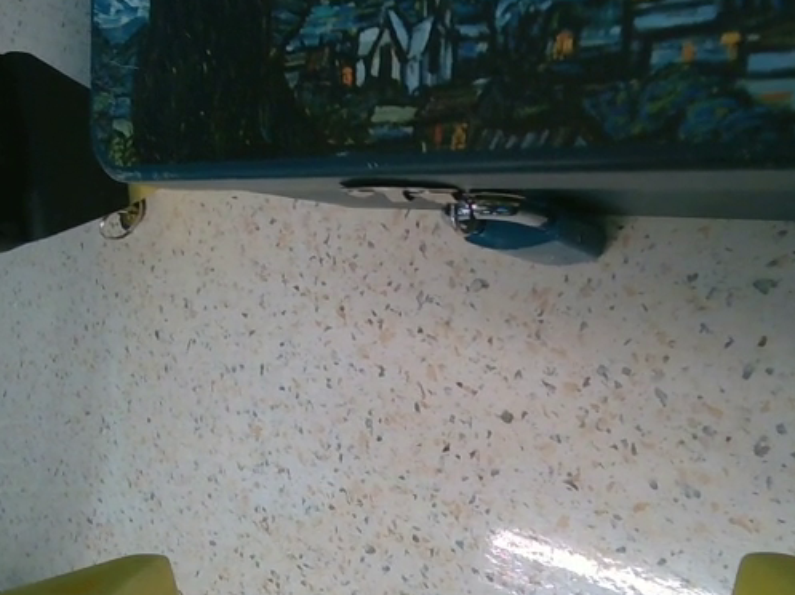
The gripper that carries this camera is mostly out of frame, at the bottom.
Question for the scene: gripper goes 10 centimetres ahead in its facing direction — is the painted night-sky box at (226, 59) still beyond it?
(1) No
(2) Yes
(1)
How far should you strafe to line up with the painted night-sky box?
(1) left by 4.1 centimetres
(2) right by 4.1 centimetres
(1)
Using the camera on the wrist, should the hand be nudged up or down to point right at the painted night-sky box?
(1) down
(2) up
(2)
